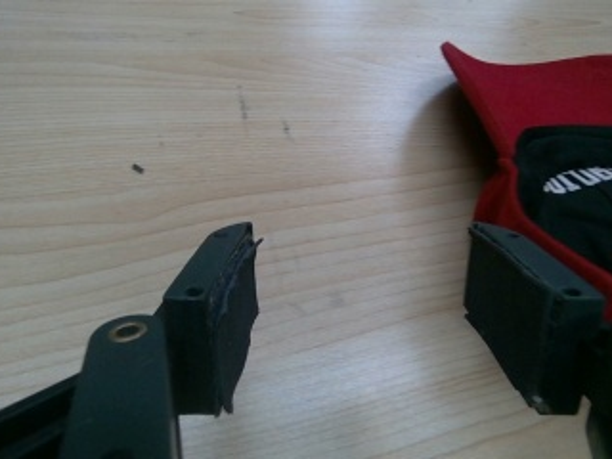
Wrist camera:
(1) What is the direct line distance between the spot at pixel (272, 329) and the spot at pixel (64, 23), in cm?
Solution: 22.9cm
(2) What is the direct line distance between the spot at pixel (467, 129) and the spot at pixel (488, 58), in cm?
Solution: 9.0cm
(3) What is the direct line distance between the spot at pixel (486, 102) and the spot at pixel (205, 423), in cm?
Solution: 20.0cm
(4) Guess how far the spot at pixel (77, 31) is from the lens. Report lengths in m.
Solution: 0.249m
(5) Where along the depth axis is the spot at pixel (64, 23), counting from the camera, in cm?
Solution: 25.1cm
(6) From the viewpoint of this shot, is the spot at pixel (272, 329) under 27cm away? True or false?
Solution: true
